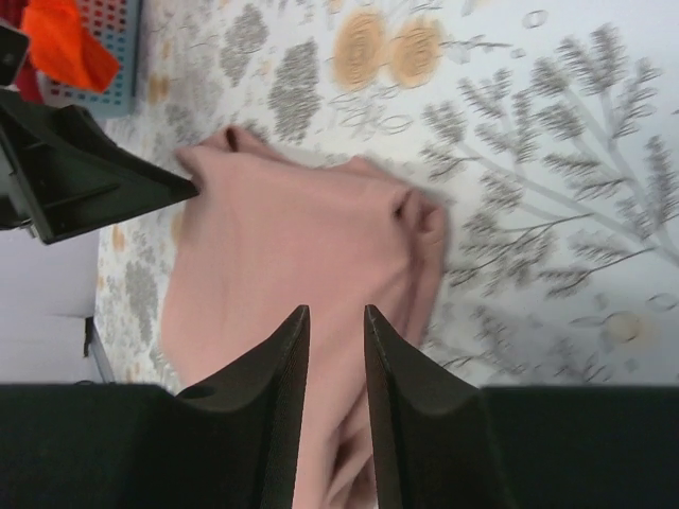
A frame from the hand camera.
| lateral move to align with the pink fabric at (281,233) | Left 34 mm. |
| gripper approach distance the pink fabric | 91 mm. |
